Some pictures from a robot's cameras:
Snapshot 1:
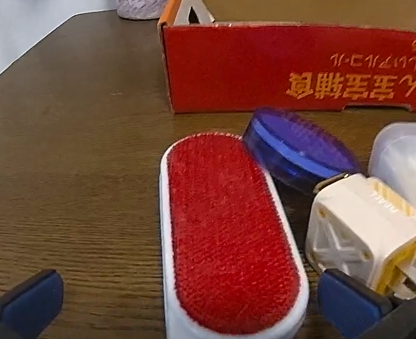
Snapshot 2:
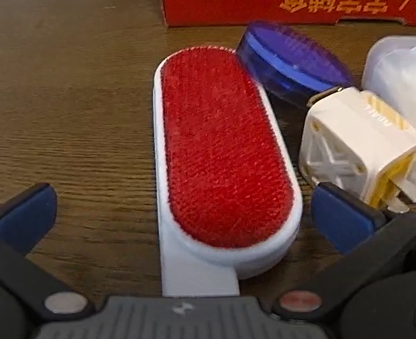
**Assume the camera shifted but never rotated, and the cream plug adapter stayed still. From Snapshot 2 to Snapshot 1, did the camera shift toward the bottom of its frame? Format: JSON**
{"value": "no"}

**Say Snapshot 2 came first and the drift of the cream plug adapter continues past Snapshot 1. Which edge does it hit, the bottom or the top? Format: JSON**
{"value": "the bottom"}

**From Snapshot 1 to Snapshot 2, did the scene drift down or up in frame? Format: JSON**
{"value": "up"}

